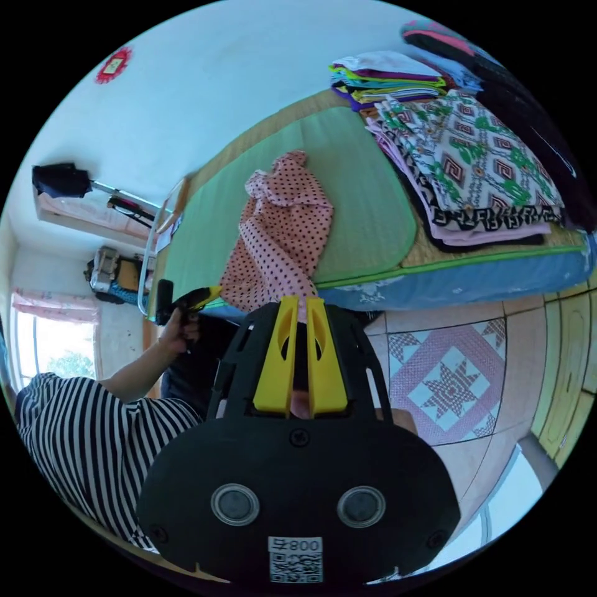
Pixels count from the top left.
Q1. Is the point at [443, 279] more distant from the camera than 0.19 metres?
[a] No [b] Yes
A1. b

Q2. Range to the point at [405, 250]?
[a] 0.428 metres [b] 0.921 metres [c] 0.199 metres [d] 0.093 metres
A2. a

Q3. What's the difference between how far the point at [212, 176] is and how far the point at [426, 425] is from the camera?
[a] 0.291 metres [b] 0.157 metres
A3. b

